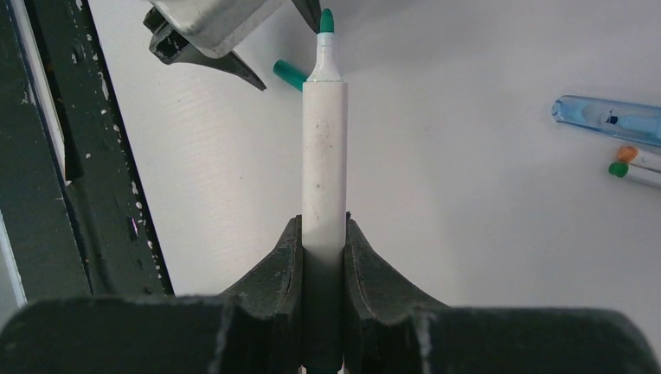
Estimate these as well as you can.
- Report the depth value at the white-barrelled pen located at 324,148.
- ~4.0 inches.
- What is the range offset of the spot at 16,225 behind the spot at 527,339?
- ~10.9 inches.
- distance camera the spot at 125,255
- ~11.9 inches.
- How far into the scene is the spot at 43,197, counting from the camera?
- ~12.1 inches.
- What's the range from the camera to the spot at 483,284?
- ~11.0 inches.
